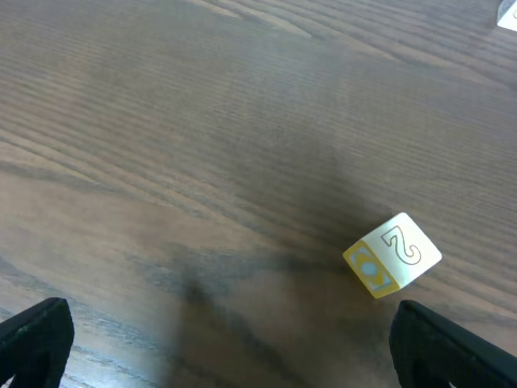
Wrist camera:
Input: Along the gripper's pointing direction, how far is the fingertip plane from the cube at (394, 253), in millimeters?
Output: About 70 mm.
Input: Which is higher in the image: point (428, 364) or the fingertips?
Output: The fingertips.
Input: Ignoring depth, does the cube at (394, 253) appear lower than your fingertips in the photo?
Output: No.
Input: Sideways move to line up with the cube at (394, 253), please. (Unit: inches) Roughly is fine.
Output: 3 in right.
